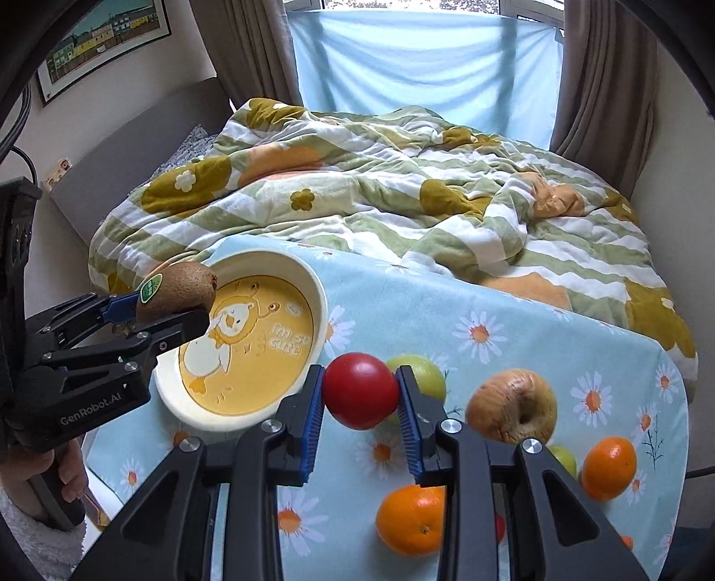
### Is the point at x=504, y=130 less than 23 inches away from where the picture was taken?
no

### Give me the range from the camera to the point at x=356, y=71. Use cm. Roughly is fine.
101 centimetres

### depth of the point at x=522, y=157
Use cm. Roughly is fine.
73 centimetres

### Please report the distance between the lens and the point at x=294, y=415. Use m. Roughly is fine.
0.09 metres

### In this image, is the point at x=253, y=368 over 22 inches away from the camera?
no

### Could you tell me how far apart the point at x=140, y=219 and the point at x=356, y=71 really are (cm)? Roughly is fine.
120 centimetres

